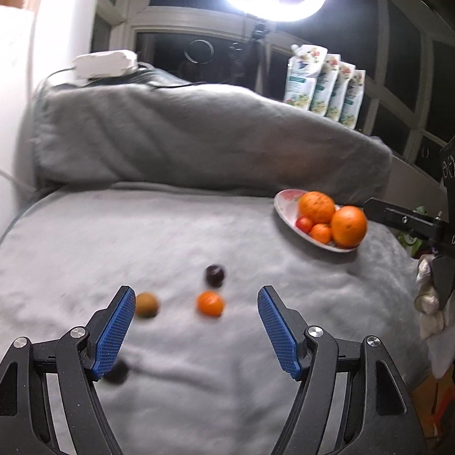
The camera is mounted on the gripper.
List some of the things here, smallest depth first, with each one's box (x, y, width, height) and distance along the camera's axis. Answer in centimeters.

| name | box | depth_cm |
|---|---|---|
| dark purple round fruit | [103, 357, 27, 28] | 14.5 |
| brown round fruit | [135, 292, 24, 26] | 19.1 |
| red cherry tomato | [197, 291, 28, 26] | 20.1 |
| dark purple round fruit | [205, 264, 20, 24] | 23.3 |
| large orange | [331, 206, 36, 42] | 25.8 |
| white power strip | [73, 50, 65, 29] | 26.7 |
| large orange | [298, 191, 37, 33] | 31.7 |
| red cherry tomato | [295, 216, 19, 18] | 31.8 |
| white plate | [274, 189, 82, 64] | 37.9 |
| white refill pouch | [284, 44, 43, 66] | 40.5 |
| white refill pouch | [310, 54, 31, 62] | 41.4 |
| white refill pouch | [326, 62, 30, 59] | 43.3 |

